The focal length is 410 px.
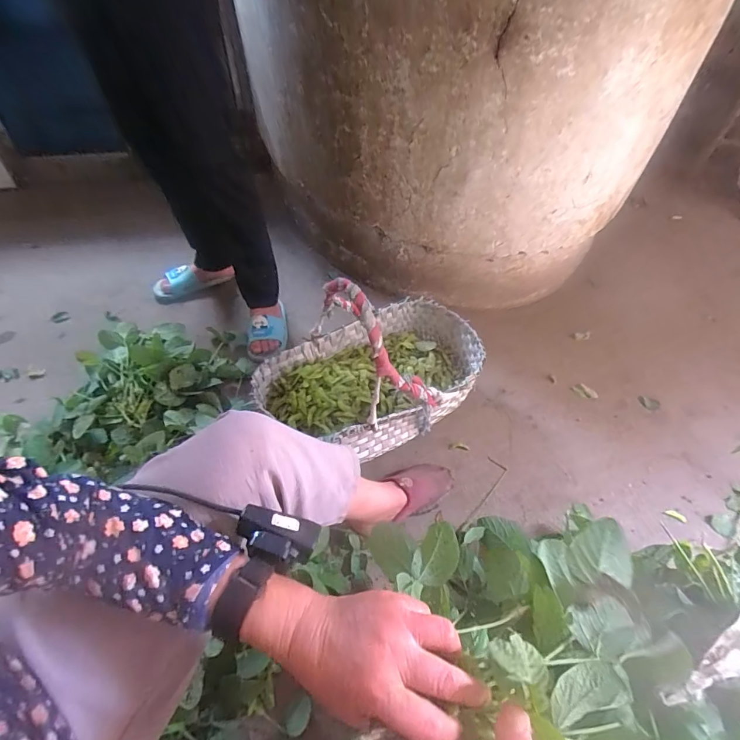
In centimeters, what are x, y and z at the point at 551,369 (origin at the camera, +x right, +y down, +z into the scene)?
(46.7, -0.2, 105.9)

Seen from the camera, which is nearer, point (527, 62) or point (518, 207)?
point (527, 62)

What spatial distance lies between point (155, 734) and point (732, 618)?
2.148ft

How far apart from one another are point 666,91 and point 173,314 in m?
1.394

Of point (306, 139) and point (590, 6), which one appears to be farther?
point (306, 139)

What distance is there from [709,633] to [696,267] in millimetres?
1452

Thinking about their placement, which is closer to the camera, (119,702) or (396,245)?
(119,702)

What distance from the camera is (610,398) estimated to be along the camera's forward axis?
1.002 m

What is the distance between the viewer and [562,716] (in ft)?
0.991

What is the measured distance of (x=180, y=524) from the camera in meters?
0.342

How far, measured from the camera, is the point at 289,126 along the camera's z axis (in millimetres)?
1269

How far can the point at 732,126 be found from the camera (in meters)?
1.909

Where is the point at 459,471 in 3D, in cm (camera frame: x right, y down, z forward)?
(18.5, 21.1, 85.4)

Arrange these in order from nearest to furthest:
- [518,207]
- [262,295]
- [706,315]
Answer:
[518,207], [262,295], [706,315]

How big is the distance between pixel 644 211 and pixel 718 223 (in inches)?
11.40

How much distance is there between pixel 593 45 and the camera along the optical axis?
29.77 inches

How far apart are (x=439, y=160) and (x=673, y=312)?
0.915 m

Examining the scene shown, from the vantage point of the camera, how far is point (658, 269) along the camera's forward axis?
1482mm

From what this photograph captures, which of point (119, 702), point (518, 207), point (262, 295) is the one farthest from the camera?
point (262, 295)

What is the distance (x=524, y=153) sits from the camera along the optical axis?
34.21 inches

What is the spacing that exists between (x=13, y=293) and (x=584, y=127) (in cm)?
184.6

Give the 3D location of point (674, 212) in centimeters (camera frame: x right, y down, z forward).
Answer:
(130.3, -67.5, 175.8)

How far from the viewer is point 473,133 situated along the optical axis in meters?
0.856
